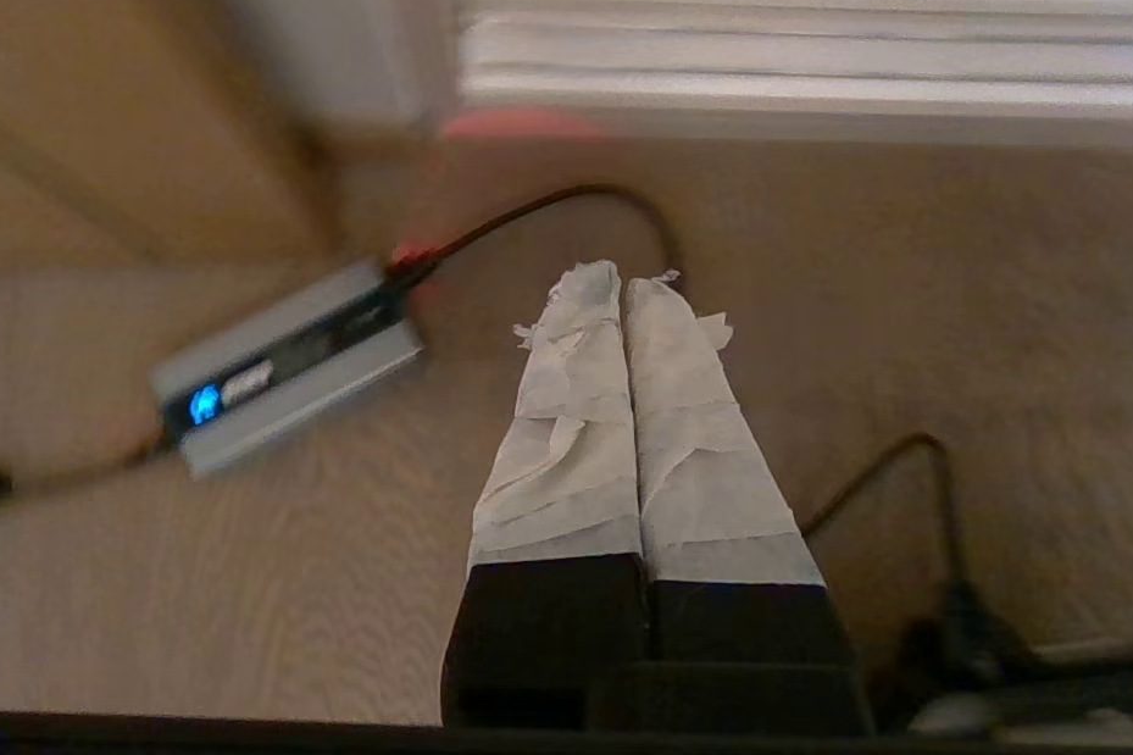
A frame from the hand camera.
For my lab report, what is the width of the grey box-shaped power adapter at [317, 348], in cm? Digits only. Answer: 10.3
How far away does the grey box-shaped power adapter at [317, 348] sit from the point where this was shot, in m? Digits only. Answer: 0.675
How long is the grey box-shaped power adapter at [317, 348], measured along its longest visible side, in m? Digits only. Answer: 0.220
